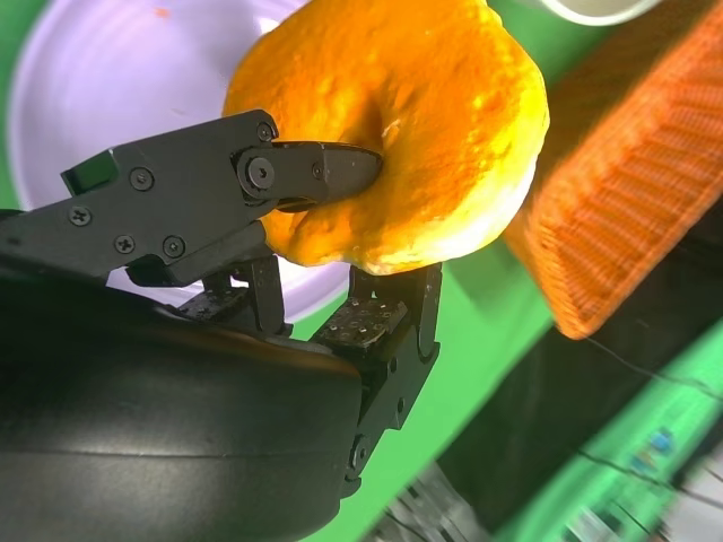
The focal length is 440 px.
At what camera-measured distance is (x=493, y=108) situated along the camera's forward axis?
0.101 meters

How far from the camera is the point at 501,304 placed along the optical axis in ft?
1.370

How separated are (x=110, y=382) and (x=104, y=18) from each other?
168mm

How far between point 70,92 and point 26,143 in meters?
0.027

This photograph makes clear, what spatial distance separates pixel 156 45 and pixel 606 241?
1.187ft

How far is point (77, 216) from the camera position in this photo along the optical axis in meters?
0.079

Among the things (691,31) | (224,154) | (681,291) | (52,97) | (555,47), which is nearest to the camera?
(224,154)

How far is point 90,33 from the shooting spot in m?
0.167

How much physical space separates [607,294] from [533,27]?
0.213 metres

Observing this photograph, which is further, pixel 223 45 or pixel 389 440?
pixel 389 440

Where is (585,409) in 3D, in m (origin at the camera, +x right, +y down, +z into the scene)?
(0.346, 0.221, 0.690)

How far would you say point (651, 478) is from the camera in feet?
2.570

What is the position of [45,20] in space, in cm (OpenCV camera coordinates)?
(-11.5, -8.9, 15.6)

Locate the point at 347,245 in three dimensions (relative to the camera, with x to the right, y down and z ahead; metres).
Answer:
(-0.006, -0.007, 0.129)

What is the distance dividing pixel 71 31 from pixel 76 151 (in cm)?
4.7

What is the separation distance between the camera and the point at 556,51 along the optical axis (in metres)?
0.321

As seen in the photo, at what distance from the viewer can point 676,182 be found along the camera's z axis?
0.384m

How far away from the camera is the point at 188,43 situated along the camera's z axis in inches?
7.55

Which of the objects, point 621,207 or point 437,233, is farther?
point 621,207

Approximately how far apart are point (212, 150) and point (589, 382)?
2.460ft

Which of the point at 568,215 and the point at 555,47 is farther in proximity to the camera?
the point at 568,215

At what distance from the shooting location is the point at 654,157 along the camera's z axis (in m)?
0.401

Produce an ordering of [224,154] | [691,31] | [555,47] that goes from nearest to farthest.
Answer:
[224,154] → [691,31] → [555,47]
